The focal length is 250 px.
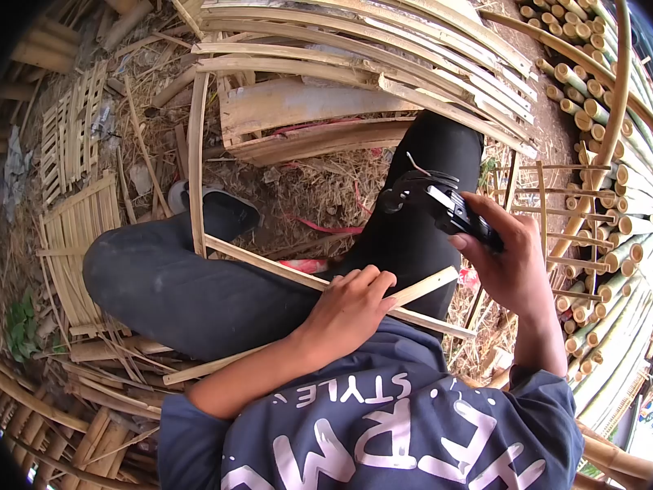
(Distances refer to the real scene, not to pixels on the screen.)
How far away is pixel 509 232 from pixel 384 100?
0.32 metres

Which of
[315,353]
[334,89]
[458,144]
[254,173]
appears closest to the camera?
[315,353]

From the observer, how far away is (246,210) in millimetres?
636

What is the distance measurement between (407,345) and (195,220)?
1.256 ft

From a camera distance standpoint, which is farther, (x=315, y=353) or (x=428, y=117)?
(x=428, y=117)

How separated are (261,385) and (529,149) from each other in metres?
0.52

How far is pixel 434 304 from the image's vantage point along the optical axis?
37.0 cm

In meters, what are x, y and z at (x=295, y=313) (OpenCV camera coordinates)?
(-0.052, 0.112, 0.402)

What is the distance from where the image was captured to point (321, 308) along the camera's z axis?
0.29m

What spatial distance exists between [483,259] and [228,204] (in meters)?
0.58

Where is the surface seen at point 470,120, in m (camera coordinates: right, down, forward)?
(0.200, -0.179, 0.281)

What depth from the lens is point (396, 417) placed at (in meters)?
0.18

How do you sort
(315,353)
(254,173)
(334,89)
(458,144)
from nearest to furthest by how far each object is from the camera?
(315,353)
(458,144)
(334,89)
(254,173)

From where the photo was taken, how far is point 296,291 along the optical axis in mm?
423

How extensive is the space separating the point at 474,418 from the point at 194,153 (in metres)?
0.48

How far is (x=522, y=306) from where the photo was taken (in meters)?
0.17

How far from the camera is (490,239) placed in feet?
0.64

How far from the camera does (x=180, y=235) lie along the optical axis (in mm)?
403

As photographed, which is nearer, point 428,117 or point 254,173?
point 428,117

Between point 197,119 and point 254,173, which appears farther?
point 254,173

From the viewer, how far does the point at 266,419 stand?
0.21 meters

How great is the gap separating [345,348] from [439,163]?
271 millimetres

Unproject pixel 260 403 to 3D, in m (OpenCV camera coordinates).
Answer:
(-0.077, 0.179, 0.237)
